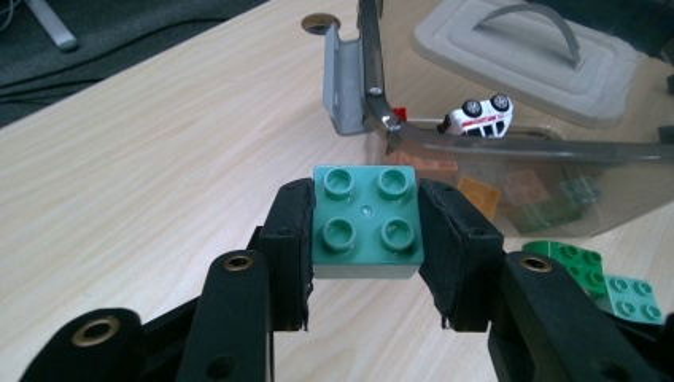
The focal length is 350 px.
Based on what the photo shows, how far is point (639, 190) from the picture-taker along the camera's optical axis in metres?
0.205

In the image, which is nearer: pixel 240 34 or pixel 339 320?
pixel 339 320

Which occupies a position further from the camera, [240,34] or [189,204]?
[240,34]

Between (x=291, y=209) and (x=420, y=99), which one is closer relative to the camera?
(x=291, y=209)

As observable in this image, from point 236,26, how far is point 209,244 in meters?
0.292

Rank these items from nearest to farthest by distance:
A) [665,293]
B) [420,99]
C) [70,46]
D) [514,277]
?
1. [514,277]
2. [665,293]
3. [420,99]
4. [70,46]

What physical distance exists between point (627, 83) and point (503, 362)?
1.484 feet

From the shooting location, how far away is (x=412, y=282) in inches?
10.11

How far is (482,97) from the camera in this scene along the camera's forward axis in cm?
37.1

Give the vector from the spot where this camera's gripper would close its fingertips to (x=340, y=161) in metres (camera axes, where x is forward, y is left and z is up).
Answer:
(0.202, 0.006, 0.034)

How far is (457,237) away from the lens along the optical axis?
0.250ft

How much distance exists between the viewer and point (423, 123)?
338mm

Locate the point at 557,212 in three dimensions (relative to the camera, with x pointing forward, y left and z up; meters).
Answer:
(0.232, -0.149, -0.014)

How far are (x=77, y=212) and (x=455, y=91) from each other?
374 millimetres

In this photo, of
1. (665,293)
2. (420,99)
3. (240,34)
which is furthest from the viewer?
(240,34)

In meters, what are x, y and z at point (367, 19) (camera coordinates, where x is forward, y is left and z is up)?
(0.217, -0.020, 0.108)

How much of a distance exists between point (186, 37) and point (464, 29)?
134.1 centimetres

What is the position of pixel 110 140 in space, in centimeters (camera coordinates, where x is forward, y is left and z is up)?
(31.8, 21.0, 4.7)

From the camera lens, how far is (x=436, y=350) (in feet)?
0.760

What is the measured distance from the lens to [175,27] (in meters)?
1.457

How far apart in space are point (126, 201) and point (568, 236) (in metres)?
0.360

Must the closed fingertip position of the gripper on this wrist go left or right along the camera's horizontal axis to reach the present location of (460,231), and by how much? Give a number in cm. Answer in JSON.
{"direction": "right", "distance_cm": 1.8}

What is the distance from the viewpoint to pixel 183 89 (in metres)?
0.359

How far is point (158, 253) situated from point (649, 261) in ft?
1.269

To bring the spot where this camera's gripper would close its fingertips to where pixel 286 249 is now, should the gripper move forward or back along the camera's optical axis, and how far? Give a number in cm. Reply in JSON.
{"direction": "back", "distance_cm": 3.9}

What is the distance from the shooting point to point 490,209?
22.3cm

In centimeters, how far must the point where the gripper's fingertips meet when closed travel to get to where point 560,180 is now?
14.3
